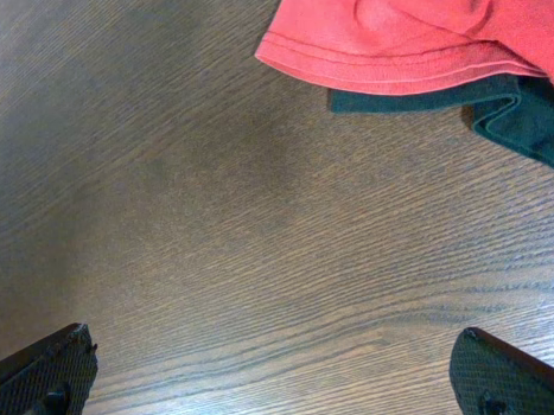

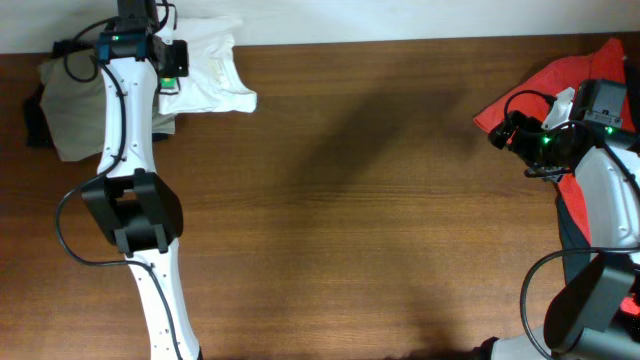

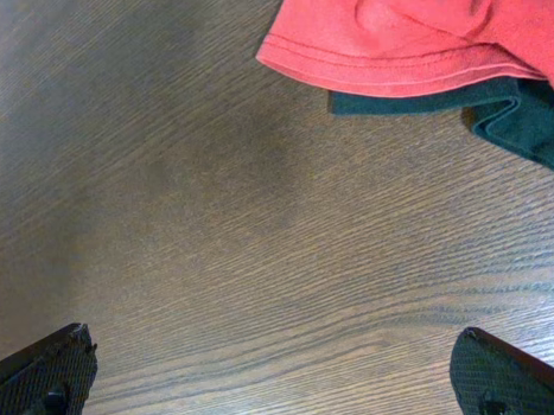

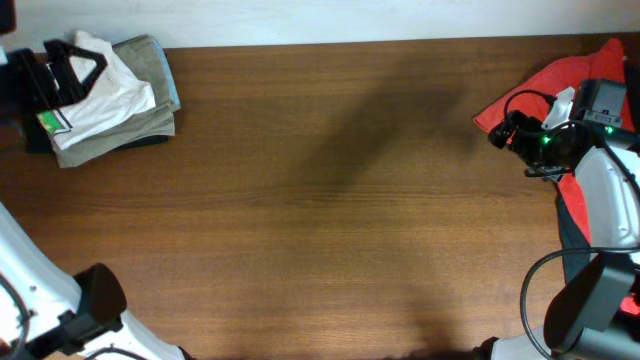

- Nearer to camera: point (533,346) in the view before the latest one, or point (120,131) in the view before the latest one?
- Point (533,346) in the view before the latest one.
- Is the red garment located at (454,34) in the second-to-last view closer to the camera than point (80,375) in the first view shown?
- No.
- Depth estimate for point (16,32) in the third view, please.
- 12.8 inches.
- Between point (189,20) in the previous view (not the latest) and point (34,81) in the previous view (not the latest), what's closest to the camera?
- Point (189,20) in the previous view (not the latest).
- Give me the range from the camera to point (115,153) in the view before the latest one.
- 11.4 inches.
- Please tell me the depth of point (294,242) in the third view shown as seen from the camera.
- 9.5 inches.
